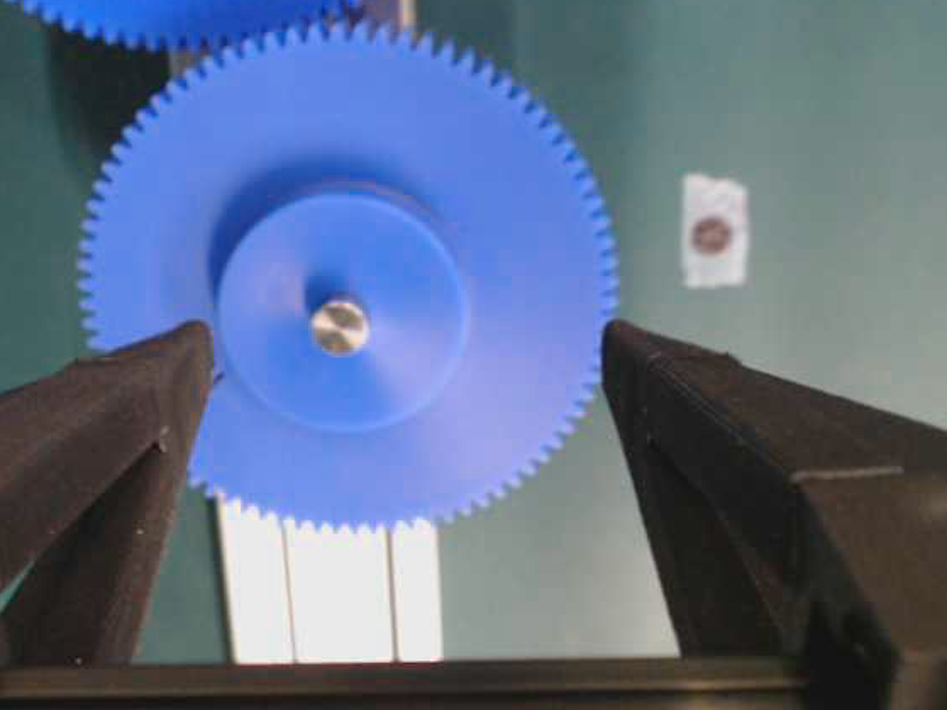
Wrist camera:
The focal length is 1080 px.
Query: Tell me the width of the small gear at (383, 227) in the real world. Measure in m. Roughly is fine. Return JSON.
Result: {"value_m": 0.10}
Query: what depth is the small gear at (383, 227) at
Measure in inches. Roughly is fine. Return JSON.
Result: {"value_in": 9}
